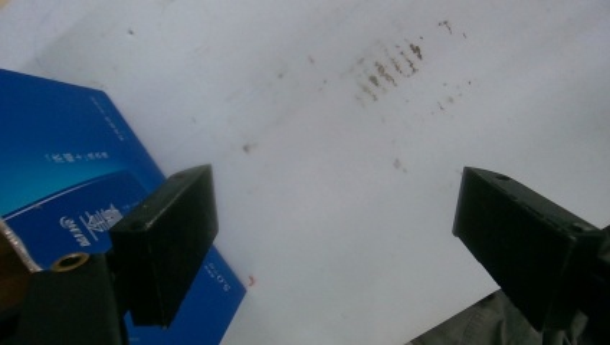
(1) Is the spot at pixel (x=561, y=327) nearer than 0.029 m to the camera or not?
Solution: no
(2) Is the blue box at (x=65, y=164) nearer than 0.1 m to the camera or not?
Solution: no
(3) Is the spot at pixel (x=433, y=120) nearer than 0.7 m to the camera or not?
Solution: yes
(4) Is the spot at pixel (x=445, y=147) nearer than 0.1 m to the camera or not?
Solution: no
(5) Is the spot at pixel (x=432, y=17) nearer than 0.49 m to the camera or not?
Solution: yes
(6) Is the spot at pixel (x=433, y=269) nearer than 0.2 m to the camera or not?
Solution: no
